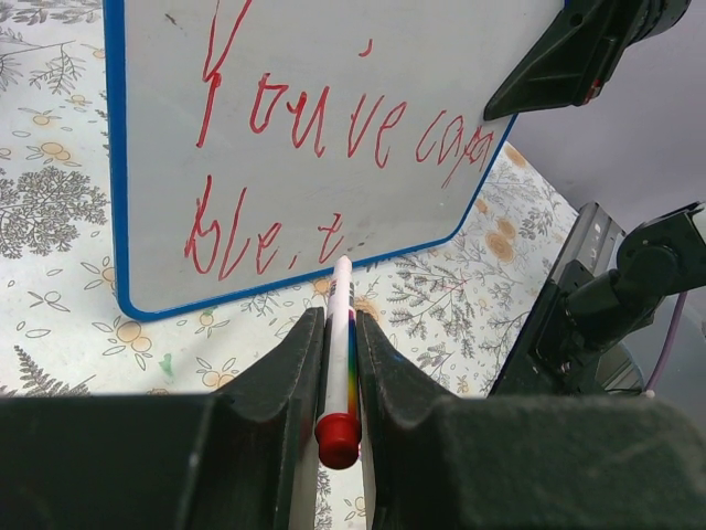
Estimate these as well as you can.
The point at <42, 373> or the point at <452, 314>, which one's closer?
Answer:
the point at <42, 373>
the depth at the point at <431, 86>, in cm? Spell it out.
Answer:
twenty-seven centimetres
Now determine: the point at <423, 283> or the point at <651, 142>, which is farther from the camera?
Answer:
the point at <651, 142>
Ranking the point at <100, 313> and the point at <224, 75> by distance from the camera, which comes out farther?
Answer:
the point at <100, 313>
